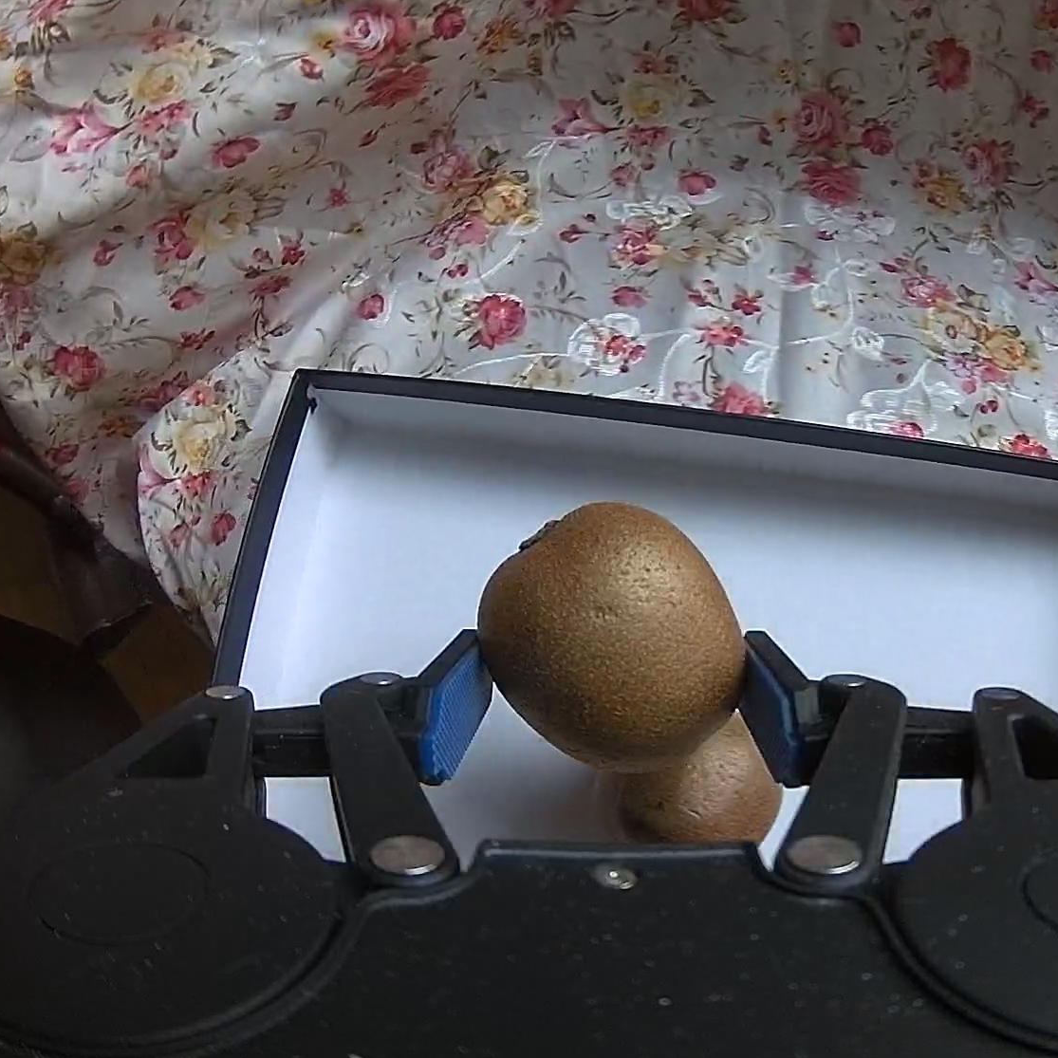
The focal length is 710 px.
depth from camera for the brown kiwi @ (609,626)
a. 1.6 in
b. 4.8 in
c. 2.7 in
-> b
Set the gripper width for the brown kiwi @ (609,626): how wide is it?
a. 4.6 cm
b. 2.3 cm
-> a
